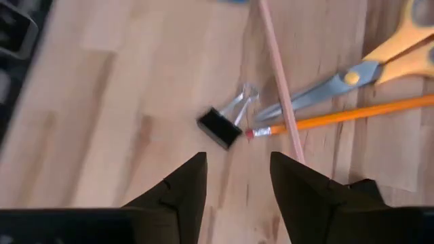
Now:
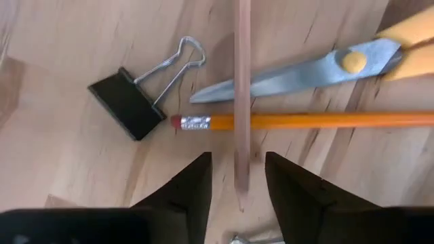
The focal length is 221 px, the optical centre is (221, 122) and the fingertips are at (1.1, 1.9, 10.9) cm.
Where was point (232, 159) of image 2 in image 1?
[289, 152]
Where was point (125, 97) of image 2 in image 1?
[217, 122]
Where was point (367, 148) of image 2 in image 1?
[380, 129]
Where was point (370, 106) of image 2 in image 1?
[372, 102]
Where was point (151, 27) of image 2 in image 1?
[224, 81]
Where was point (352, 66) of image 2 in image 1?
[351, 81]
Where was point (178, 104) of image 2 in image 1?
[247, 123]
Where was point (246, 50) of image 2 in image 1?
[283, 84]
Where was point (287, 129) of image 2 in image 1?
[321, 126]
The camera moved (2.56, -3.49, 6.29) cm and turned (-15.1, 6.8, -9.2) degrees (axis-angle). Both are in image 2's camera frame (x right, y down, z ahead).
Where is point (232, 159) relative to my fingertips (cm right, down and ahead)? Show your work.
In image 1: (289, 152)
Lens distortion: small
Corrected for the turn = (289, 152) rotated by (15.1, -6.8, 9.2) degrees = (260, 102)
Parallax in y = 102 - 159 = -57 px
Pixels from centre = 102 - 122 = -20 px
Depth = (focal length · move down - pixels from centre · move ahead) / parallax = (221 · (-3.49) - (-20) · 6.29) / (-57) = (-771.29 - (-125.8)) / (-57) = -645.49 / (-57) = 11.3 cm
Right of the camera = (x - centre x) · depth / focal length = (232 - 221) · 11.3 / 221 = 0.6 cm
Down from the camera = (y - centre y) · depth / focal length = (159 - 122) · 11.3 / 221 = 1.9 cm
Offset = (right, down, depth) - fingertips = (0.6, 1.9, 11.3) - (1.1, 1.9, 10.9) = (-0.5, 0.0, 0.4) cm
Would closing now pinch that exact spot? yes
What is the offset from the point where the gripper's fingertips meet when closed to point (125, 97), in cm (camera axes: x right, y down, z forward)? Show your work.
In image 1: (217, 122)
Lens distortion: small
Corrected for the turn = (217, 122) rotated by (15.1, -6.8, 9.2) degrees = (195, 59)
Parallax in x = 195 - 125 = 70 px
Pixels from centre = 195 - 221 = -26 px
Depth = (focal length · move right - pixels from centre · move ahead) / parallax = (221 · 2.56 - (-26) · 6.29) / 70 = (565.76 - (-163.54)) / 70 = 729.3 / 70 = 10.4 cm
Right of the camera = (x - centre x) · depth / focal length = (125 - 221) · 10.4 / 221 = -4.5 cm
Down from the camera = (y - centre y) · depth / focal length = (97 - 122) · 10.4 / 221 = -1.2 cm
Offset = (right, down, depth) - fingertips = (-4.5, -1.2, 10.4) - (1.1, 1.9, 10.9) = (-5.6, -3.1, -0.5) cm
Would closing now pinch that exact spot? no
